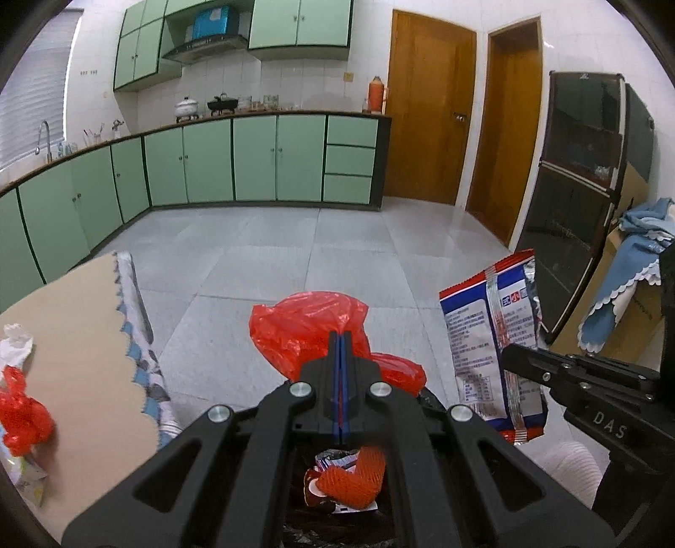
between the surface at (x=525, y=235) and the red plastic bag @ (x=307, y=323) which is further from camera The surface at (x=525, y=235).
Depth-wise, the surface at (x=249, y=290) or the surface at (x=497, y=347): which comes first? The surface at (x=497, y=347) is nearer.
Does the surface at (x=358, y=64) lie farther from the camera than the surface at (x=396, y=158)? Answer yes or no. no
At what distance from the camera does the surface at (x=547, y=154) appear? Looks like 827mm.
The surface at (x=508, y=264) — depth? Its depth is about 147mm.
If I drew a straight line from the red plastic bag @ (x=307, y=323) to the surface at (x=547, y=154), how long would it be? Somewhere around 1366mm.
